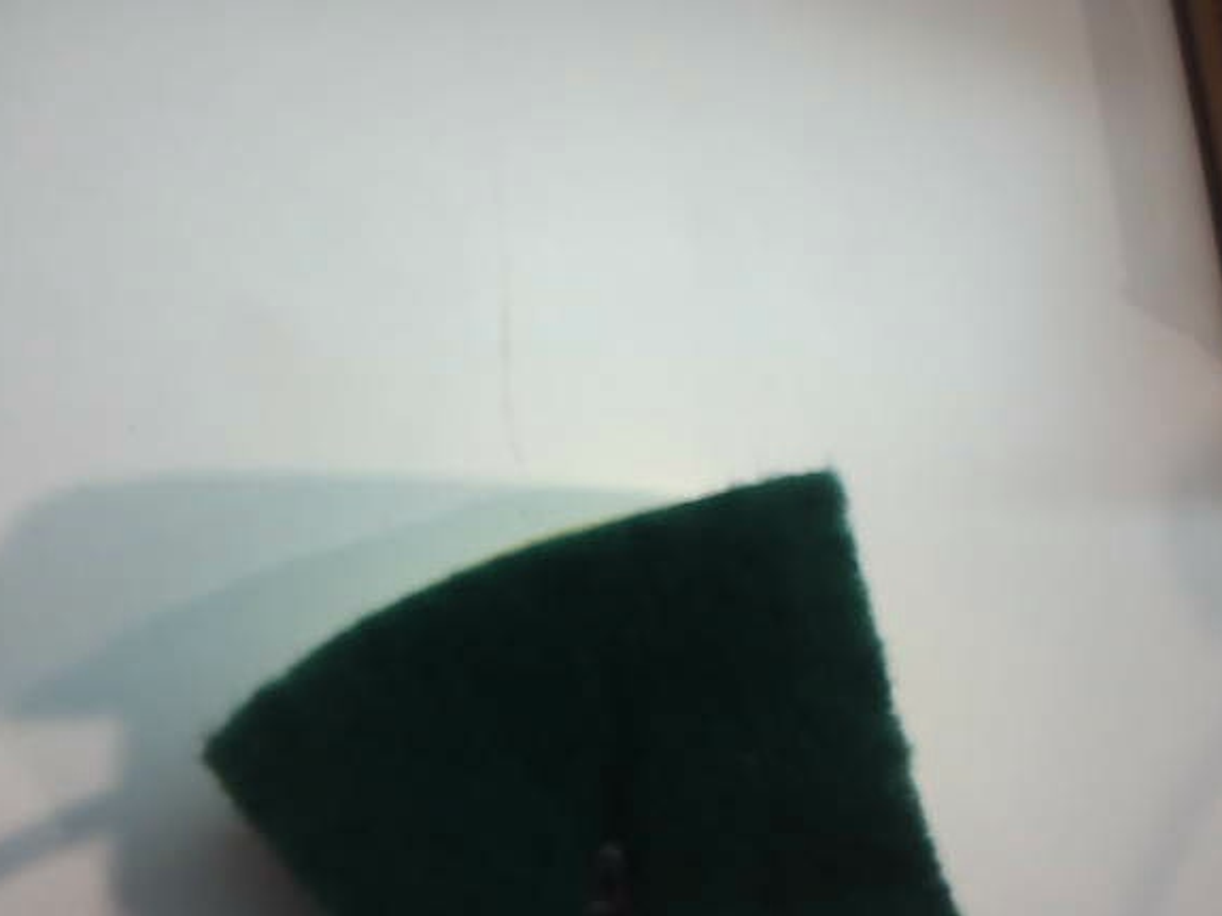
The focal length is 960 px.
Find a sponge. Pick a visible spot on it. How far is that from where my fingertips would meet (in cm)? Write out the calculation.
Where the fingertips would meet: pixel (557, 899), depth ≈ 9.5 cm
Sponge: pixel (659, 685), depth ≈ 9.6 cm
Forward = object depth - fingertip depth = 9.6 - 9.5 = 0.1 cm
Right of the fingertips ≈ 1.0 cm
Down from the fingertips ≈ -2.1 cm
Distance = √(forward² + right² + down²) = √(0.1² + 1.0² + (-2.1)²) = 2.3 cm
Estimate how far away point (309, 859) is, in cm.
8.9
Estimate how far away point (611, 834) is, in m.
0.10
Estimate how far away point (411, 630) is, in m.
0.09
